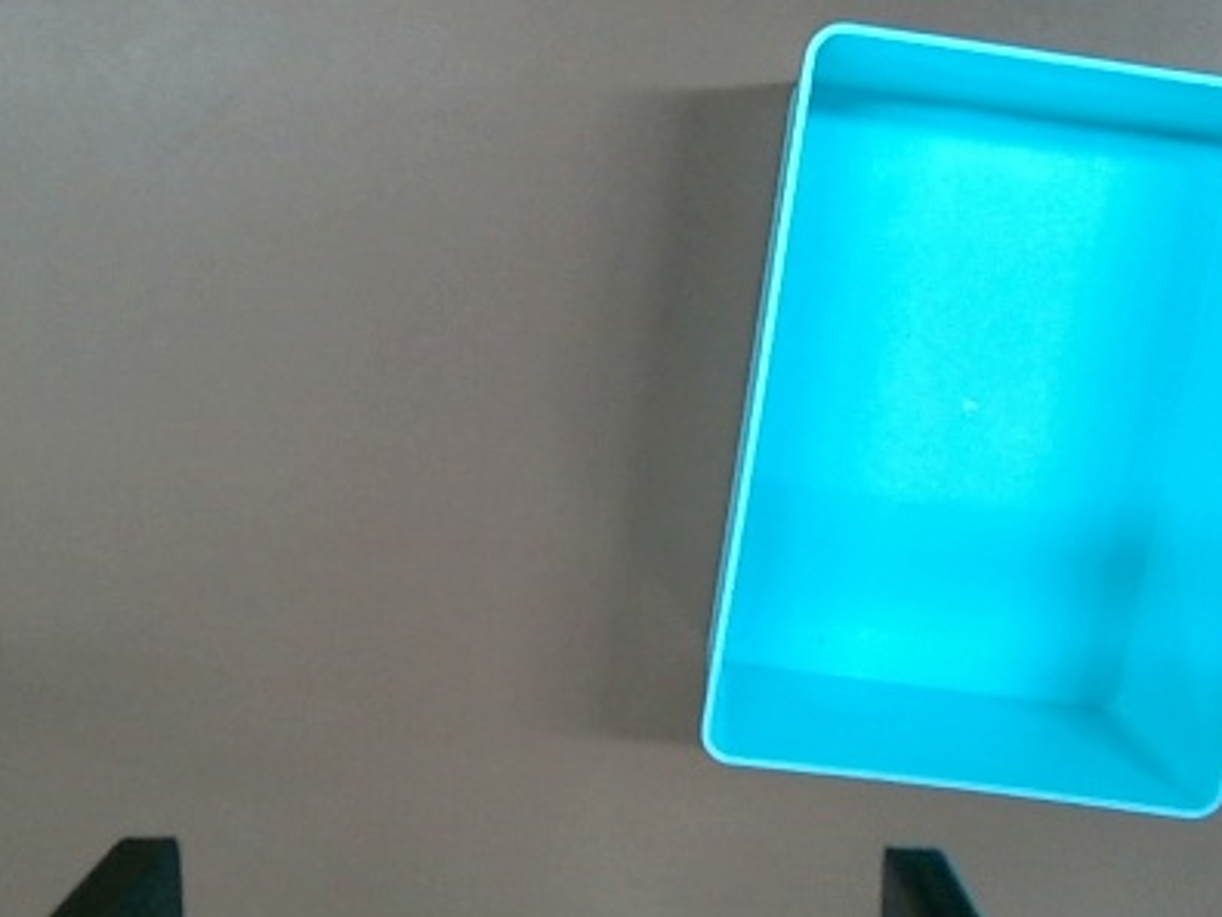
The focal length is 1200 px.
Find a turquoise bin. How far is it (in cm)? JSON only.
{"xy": [1056, 276], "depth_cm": 60.3}
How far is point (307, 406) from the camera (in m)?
0.611
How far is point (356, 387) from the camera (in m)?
0.609
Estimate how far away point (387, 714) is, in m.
0.639
